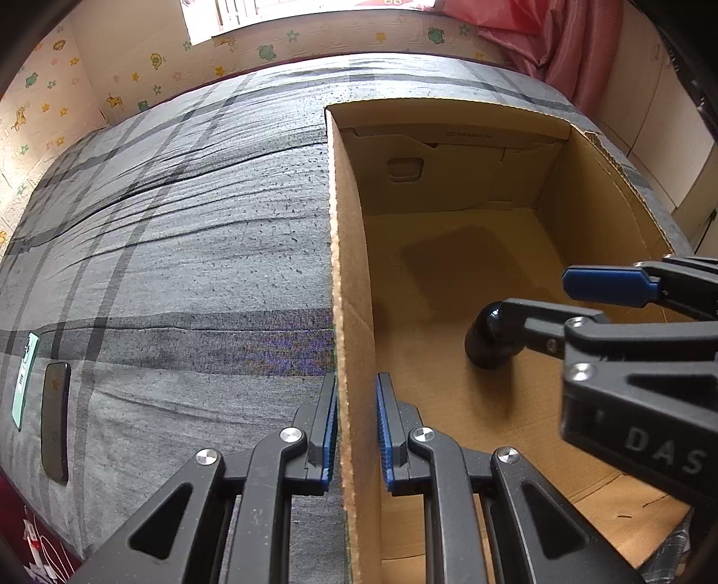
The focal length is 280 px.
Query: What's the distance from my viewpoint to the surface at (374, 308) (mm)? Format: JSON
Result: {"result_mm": 206}
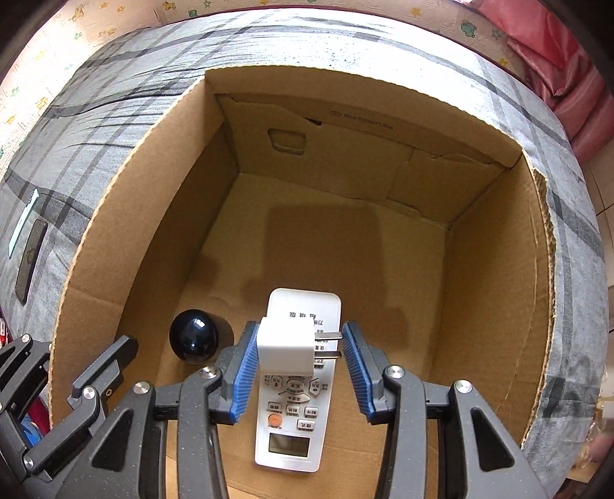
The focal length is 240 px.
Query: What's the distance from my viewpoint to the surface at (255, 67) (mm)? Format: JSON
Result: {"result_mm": 103}
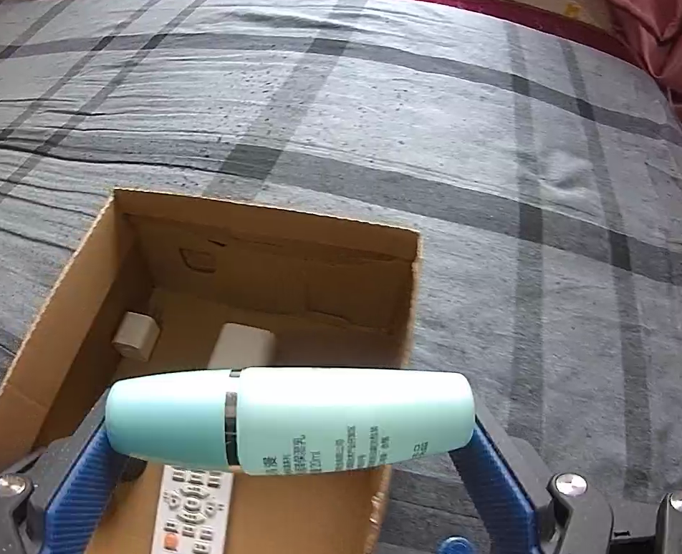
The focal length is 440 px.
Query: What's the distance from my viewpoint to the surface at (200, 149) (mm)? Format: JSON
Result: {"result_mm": 478}
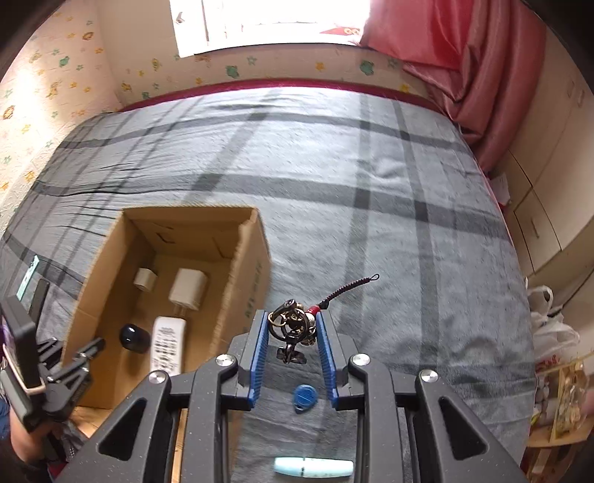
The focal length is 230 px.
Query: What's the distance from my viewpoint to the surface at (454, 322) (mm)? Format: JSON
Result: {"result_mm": 259}
